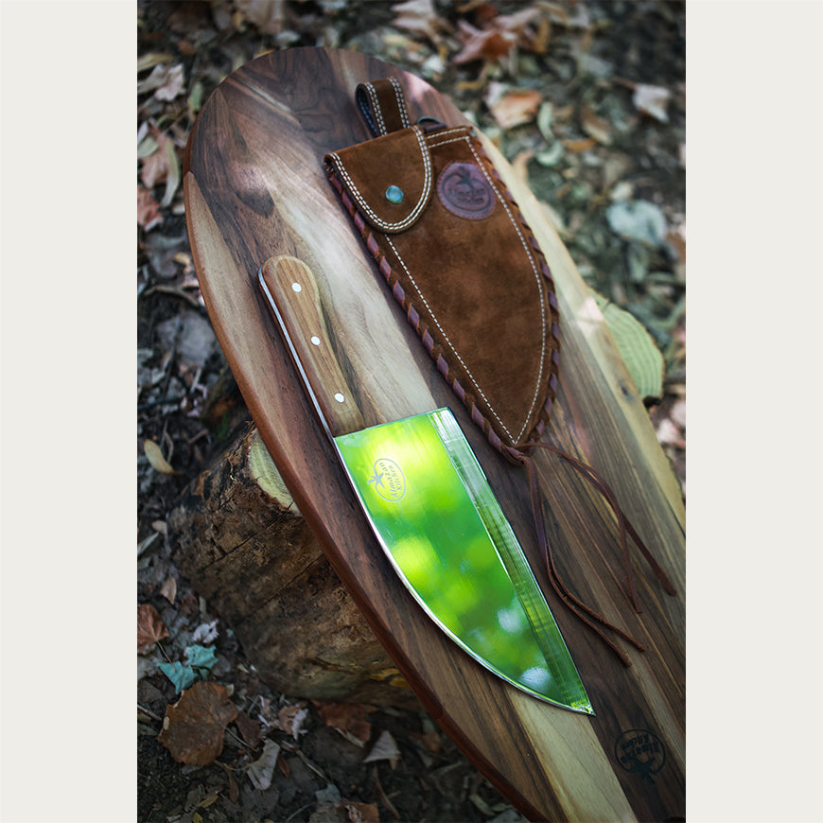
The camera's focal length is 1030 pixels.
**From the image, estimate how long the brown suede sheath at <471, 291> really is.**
415mm

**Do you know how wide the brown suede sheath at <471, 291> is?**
97mm

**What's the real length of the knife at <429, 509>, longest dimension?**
318mm

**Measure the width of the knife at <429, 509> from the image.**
70mm

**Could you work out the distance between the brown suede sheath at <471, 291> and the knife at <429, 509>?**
165mm

